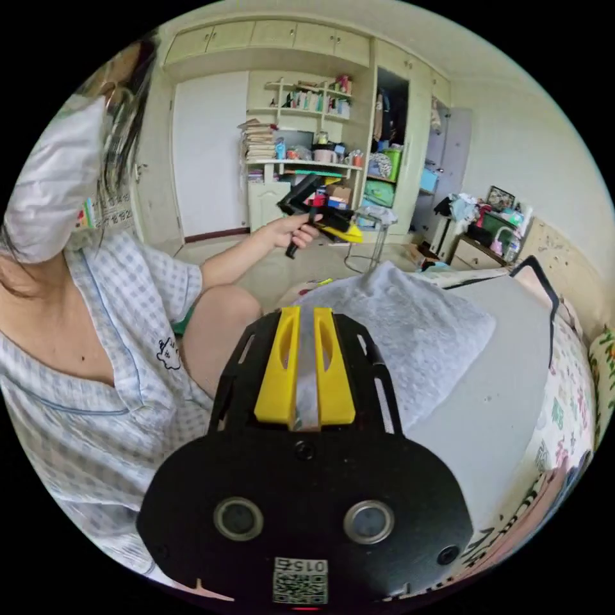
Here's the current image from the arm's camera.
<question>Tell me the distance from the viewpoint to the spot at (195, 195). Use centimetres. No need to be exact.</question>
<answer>188</answer>
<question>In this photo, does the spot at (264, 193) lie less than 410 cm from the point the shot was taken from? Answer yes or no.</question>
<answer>yes</answer>
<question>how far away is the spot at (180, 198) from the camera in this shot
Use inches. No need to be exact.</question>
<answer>72</answer>
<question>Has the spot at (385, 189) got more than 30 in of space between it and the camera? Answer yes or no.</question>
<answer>yes</answer>
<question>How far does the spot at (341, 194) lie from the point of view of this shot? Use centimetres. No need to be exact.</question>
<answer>193</answer>
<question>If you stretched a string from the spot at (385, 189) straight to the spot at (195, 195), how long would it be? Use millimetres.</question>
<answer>2568</answer>
